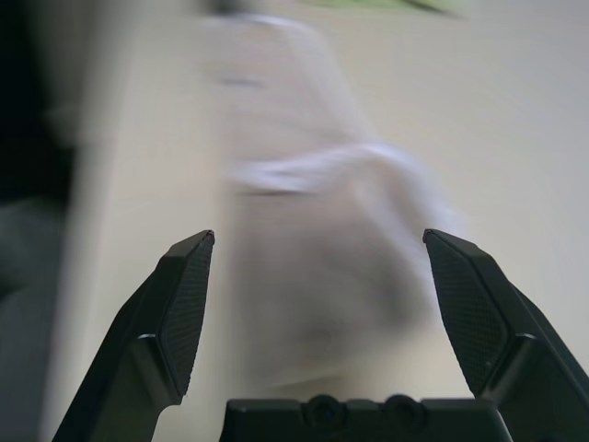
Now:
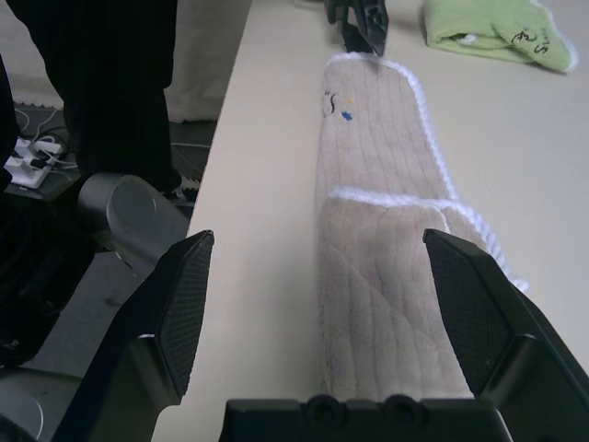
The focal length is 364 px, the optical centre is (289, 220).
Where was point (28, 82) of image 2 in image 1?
out of view
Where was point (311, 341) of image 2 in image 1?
[257, 320]
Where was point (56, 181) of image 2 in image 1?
out of view
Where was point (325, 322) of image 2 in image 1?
[268, 298]
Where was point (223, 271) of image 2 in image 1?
[146, 268]
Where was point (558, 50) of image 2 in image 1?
out of view
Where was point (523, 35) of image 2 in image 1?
out of view
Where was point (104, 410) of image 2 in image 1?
on the gripper
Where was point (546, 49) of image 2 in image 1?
out of view
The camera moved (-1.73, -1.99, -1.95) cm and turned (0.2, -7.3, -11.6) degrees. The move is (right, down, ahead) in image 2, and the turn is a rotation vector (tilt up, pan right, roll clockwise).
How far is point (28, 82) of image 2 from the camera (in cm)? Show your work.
In image 1: out of view, so can't triangulate
Estimated depth ~ 123.6 cm
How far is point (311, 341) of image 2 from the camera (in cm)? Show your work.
In image 1: (257, 320)
Lens distortion: small
Without the rotation = (257, 320) rotated by (-0.2, 7.3, 11.6) degrees = (284, 317)
Shift in x = 284 - 311 = -27 px
Pixels from centre = 284 - 289 = -5 px
Depth = (focal length * move right - pixels from centre * move ahead) / shift = (364 * (-1.73) - (-5) * (-1.95)) / (-27) = (-629.72 - 9.75) / (-27) = -639.47 / (-27) = 23.7 cm
